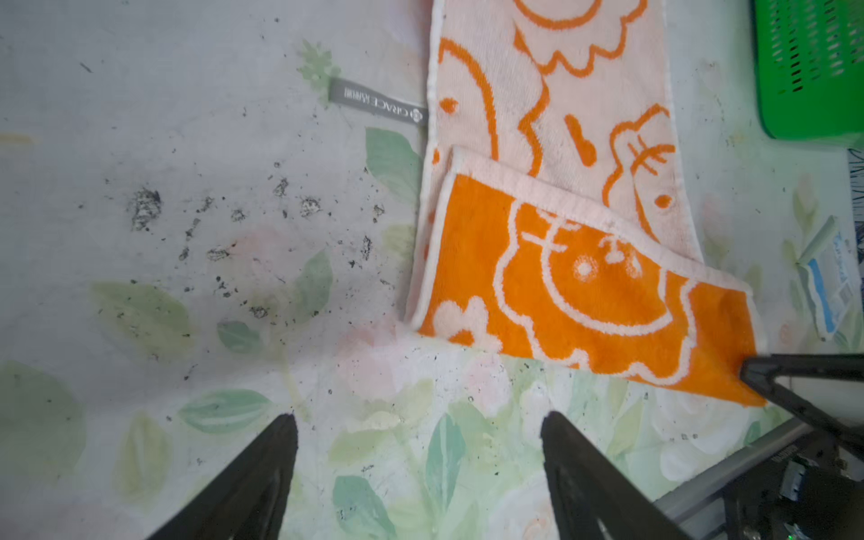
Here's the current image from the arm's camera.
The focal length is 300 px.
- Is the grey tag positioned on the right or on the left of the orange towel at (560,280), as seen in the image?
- left
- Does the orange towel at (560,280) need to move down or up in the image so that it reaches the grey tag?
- up
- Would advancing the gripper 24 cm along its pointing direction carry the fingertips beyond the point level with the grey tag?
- yes
